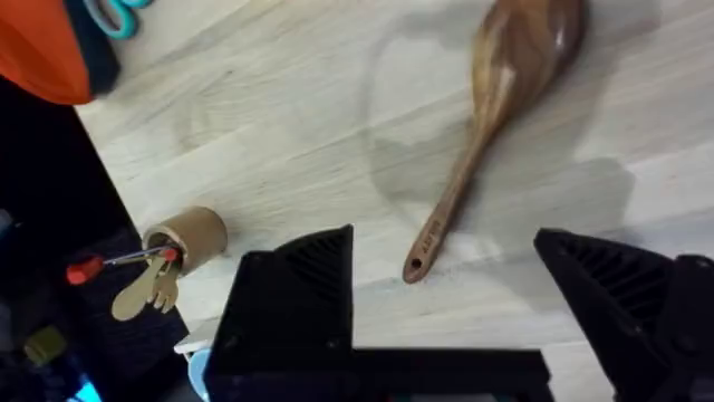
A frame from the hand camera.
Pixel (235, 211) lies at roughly 43 centimetres from the camera.
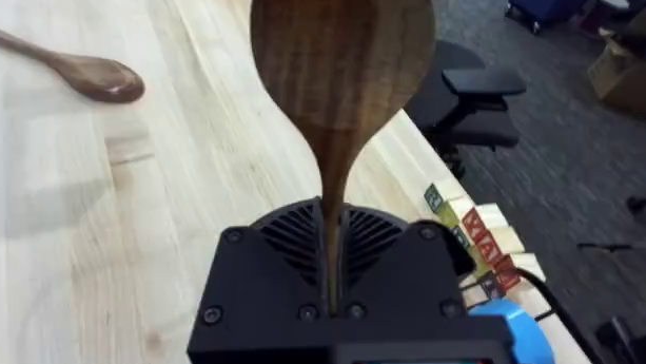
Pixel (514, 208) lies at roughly 175 centimetres from the camera.
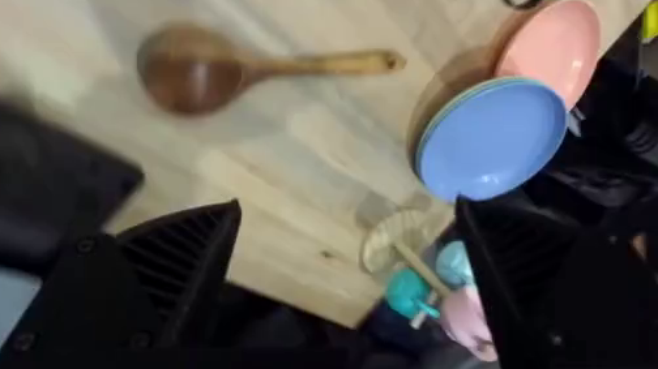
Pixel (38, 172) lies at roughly 34 centimetres from the camera.
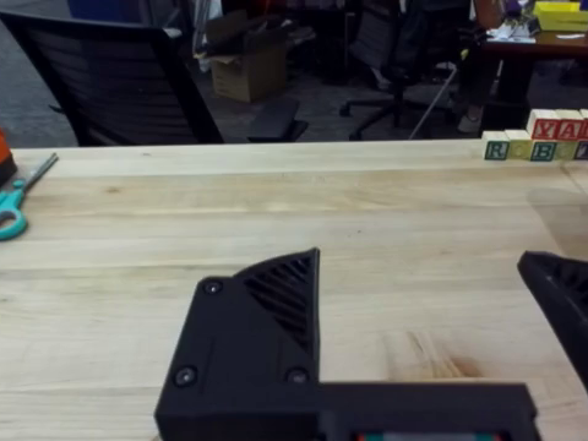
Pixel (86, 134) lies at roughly 120 centimetres from the camera.
